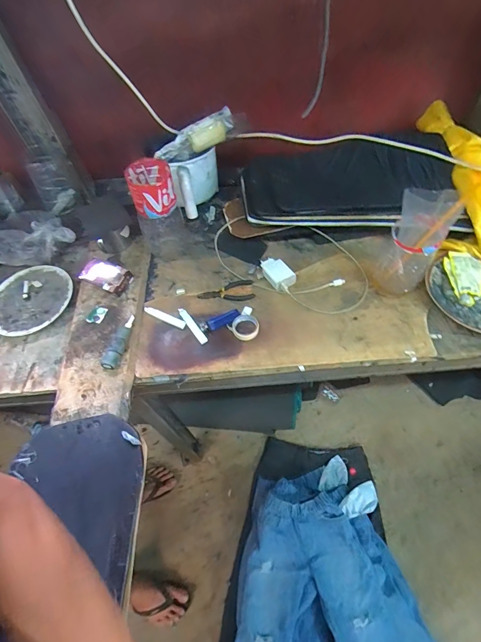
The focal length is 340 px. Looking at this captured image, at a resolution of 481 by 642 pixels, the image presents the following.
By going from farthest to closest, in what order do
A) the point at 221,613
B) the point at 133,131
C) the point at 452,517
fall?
the point at 452,517 > the point at 221,613 > the point at 133,131

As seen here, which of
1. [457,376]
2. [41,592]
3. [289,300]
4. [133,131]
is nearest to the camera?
[41,592]

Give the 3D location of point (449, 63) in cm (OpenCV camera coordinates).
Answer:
(49.4, -60.9, 80.8)

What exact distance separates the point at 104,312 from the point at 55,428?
0.745ft

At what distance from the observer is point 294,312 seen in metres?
0.66

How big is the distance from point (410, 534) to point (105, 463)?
1112mm

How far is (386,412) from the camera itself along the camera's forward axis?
4.383 ft

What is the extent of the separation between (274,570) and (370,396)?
69.6cm

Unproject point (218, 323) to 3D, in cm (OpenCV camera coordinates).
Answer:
(-4.1, 0.5, 64.9)

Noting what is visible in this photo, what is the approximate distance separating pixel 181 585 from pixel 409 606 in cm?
69.2

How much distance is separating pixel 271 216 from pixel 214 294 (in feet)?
0.66

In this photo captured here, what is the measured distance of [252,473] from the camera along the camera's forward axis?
1.25 metres

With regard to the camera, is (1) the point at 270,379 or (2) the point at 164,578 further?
(2) the point at 164,578

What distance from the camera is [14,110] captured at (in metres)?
0.69

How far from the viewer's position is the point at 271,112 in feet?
3.38

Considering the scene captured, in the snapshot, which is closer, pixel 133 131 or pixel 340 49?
pixel 340 49

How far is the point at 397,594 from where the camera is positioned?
100.5 cm

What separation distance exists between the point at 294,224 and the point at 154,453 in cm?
99.2

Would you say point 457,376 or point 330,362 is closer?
point 330,362

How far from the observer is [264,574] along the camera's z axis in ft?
3.35

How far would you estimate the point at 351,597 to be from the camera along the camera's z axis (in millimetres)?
978

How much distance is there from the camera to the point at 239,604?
3.268 feet

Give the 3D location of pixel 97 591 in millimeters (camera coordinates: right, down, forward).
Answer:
(-120, 228, 288)
